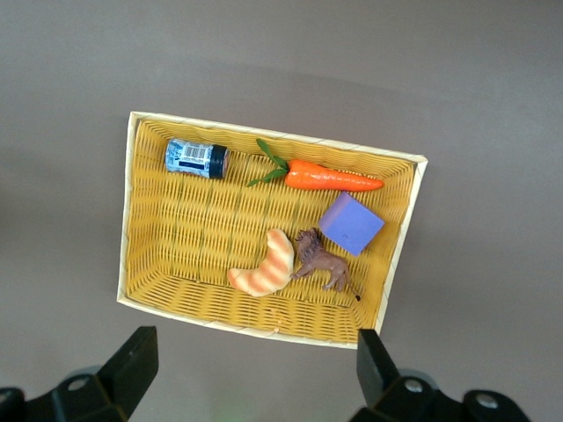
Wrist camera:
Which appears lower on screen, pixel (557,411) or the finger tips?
Pixel (557,411).

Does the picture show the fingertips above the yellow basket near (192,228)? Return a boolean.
False.

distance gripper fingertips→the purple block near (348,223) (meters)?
~0.317 m.

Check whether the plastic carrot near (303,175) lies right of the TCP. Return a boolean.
True

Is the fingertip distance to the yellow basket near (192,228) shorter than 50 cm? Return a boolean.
True

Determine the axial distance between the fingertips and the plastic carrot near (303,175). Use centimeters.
~32.3 cm.

